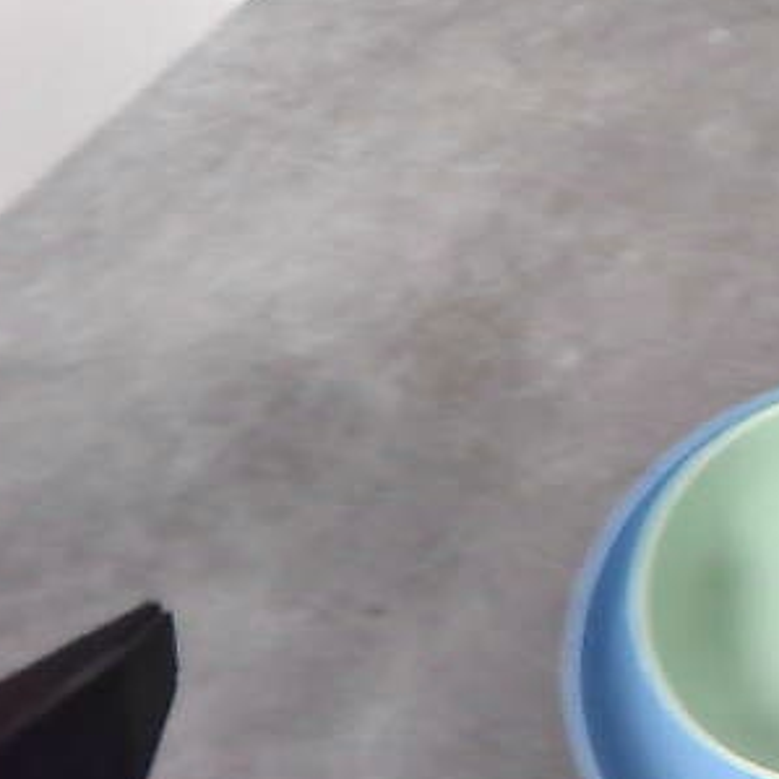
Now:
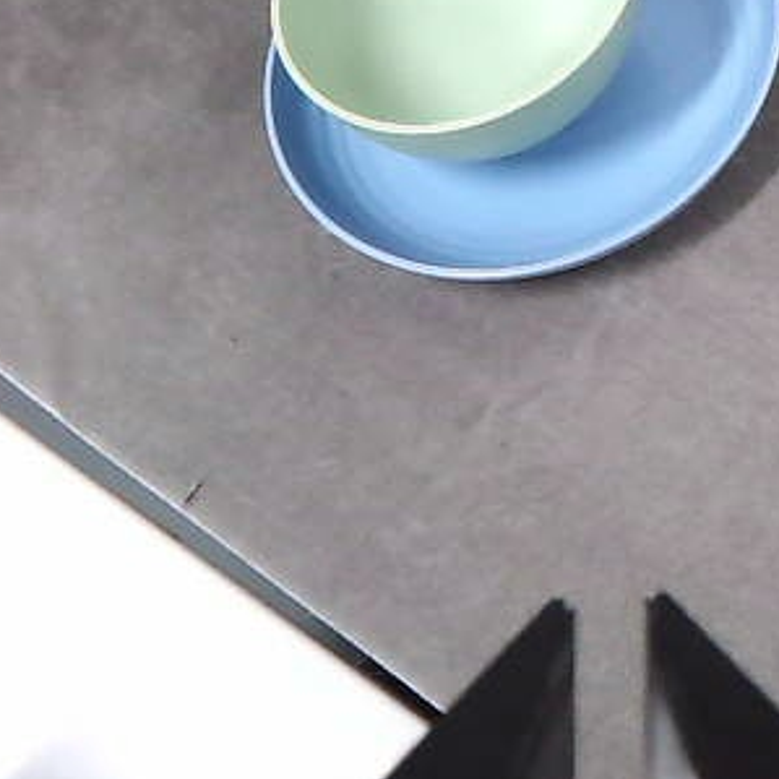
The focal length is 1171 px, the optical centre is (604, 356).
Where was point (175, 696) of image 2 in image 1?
out of view
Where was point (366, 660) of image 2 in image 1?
out of view
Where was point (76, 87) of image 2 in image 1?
[156, 585]
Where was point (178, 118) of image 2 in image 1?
[244, 615]
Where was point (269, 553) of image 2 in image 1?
out of view
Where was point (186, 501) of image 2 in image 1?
out of view
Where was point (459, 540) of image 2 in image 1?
out of view
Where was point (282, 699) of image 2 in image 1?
out of view
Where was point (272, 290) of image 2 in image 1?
out of view
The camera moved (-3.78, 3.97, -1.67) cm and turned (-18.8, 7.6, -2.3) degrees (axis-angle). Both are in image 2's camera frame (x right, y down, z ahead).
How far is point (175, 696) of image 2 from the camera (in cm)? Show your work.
In image 1: out of view, so can't triangulate
Estimated depth ~ 39.2 cm
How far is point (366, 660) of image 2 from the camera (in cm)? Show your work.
In image 1: out of view, so can't triangulate
Estimated depth ~ 38.9 cm
